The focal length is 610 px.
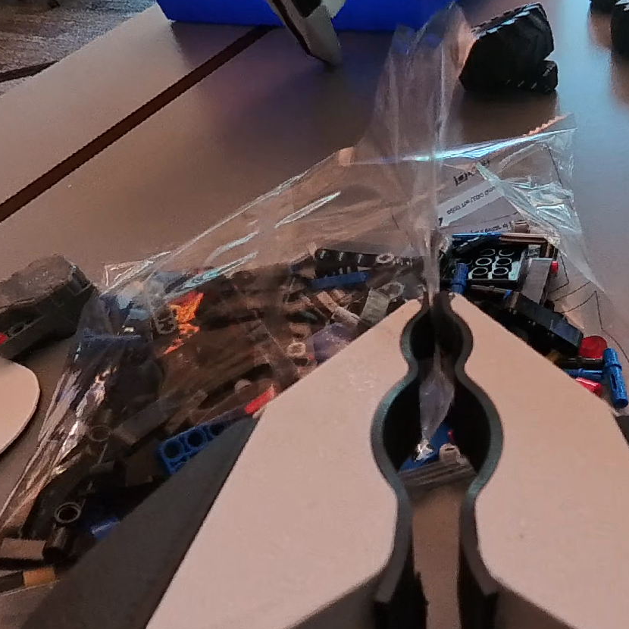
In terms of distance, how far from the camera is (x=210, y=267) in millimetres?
288

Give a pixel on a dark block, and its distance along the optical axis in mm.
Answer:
[28,315], 298 mm

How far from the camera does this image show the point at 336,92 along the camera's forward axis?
0.407m

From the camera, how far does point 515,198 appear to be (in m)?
0.271

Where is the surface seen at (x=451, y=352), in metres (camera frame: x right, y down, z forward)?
(0.028, 0.008, 0.118)

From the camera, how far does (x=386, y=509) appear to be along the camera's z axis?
7.7 centimetres

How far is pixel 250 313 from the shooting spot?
24.8cm

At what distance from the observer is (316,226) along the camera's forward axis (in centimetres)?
29.5

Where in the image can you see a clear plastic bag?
(264, 330)

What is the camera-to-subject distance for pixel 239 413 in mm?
217

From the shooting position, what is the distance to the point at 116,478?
21.6cm

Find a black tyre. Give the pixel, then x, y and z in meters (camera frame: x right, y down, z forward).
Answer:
[508, 51], at (0.106, -0.136, 0.319)
